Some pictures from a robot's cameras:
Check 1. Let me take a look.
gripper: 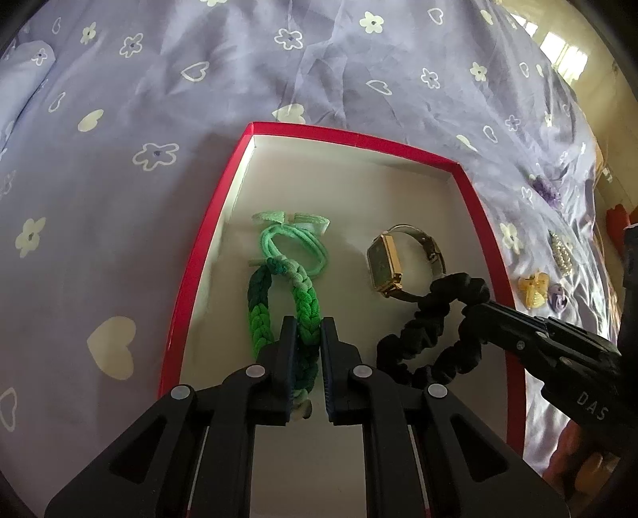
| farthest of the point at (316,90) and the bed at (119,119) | the point at (316,90) |
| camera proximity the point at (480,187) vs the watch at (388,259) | the watch at (388,259) |
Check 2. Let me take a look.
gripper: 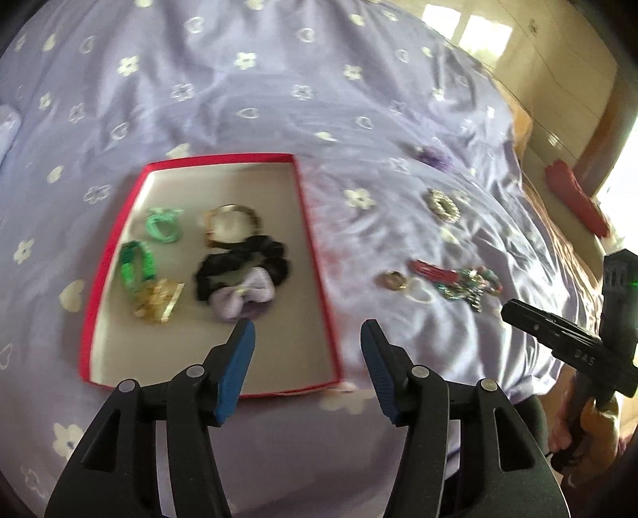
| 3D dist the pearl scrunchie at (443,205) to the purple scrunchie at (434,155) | 13.9 cm |
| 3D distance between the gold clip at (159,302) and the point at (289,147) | 28.9 cm |
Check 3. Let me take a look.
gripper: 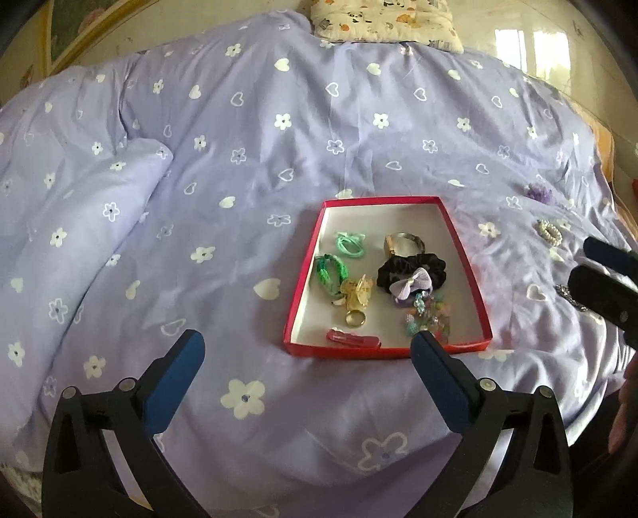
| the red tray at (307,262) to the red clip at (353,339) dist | 12.4 cm |
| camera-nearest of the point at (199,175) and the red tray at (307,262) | the red tray at (307,262) |
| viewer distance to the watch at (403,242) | 34.6 cm |
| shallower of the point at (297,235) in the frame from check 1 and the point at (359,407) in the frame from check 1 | the point at (359,407) in the frame from check 1 |
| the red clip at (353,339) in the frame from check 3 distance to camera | 23.7 cm |
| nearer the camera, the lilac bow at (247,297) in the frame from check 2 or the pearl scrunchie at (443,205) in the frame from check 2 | the lilac bow |
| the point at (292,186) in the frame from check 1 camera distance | 18.6 cm |
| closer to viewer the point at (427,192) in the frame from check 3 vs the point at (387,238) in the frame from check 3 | the point at (387,238) in the frame from check 3 |
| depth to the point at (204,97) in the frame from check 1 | 20.7 cm |
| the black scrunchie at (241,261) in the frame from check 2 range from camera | 21.7 cm |
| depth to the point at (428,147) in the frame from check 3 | 51.4 cm |
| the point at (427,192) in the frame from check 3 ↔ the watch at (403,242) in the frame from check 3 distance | 16.0 cm |
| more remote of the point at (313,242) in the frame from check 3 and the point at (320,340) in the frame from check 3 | the point at (313,242) in the frame from check 3 |
